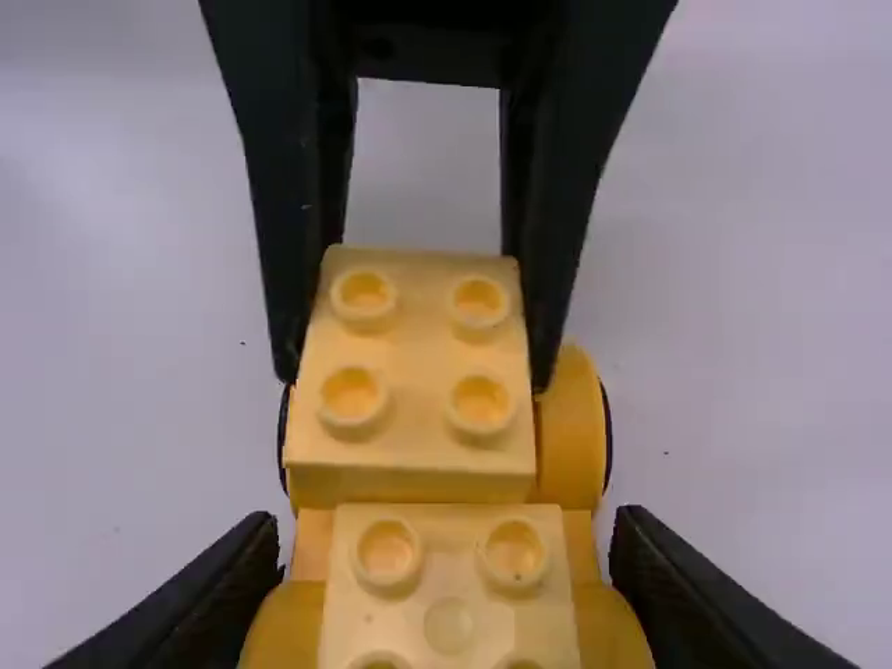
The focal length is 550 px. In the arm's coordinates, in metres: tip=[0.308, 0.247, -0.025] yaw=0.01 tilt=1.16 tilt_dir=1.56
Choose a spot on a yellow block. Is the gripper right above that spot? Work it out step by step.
Yellow block: at (407, 378)
Where the gripper would land: (451, 541)
Gap right in the picture ≈ -0.007 m
Gap up in the picture ≈ 0.010 m
Picture right, in the arm's axes = (cos(yaw), sin(yaw)) = (cos(0.01), sin(0.01)) = (1.000, 0.010)
Picture up, in the arm's axes = (-sin(yaw), cos(yaw)) = (-0.010, 1.000)
Move = gap right * picture right + gap up * picture up = -0.007 * (1.000, 0.010) + 0.010 * (-0.010, 1.000) = (-0.007, 0.010) m
Goal = tip + move = (0.308, 0.247) + (-0.007, 0.010) = (0.301, 0.257) m
Distance to move = sqrt((-0.007)^2 + 0.010^2) = 0.012 m
Lined up (within 0.02 m)? 0.012 < 0.02, so yes
